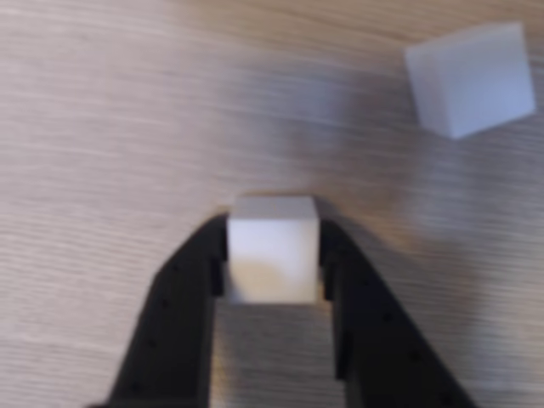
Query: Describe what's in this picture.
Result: A blurry close-up shows a small white cube between two dark gripper fingers, with another white cube nearby on a wood-grain surface.
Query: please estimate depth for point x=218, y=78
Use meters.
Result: About 0.121 m
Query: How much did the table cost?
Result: The photo can't show what the table cost.
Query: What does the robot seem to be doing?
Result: Picking up or placing a small block
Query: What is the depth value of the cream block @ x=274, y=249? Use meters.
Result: About 0.109 m
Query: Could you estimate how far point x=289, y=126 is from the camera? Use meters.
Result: About 0.126 m
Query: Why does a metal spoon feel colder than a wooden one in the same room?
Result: Metal conducts heat away from your hand faster than wood does.
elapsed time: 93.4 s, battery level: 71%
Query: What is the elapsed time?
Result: 93.4 s
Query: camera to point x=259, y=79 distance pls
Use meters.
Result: About 0.123 m
